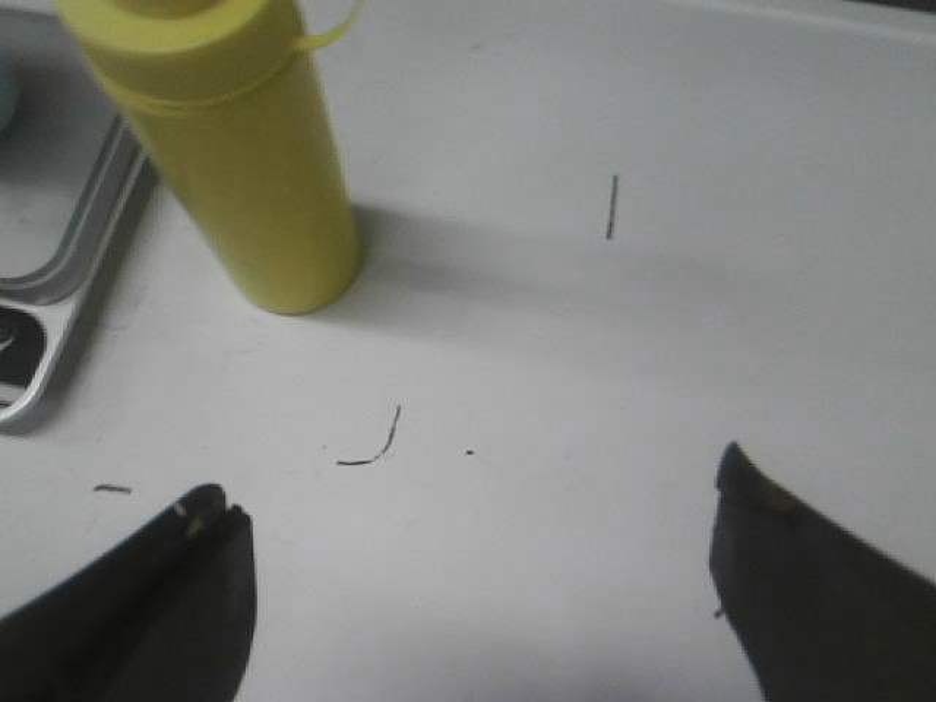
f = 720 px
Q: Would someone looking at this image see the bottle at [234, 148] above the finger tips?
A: yes
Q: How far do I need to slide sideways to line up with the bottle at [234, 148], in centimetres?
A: 7.3 left
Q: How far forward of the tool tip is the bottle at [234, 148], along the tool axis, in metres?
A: 0.127
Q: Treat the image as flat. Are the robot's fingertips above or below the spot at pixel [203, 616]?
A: above
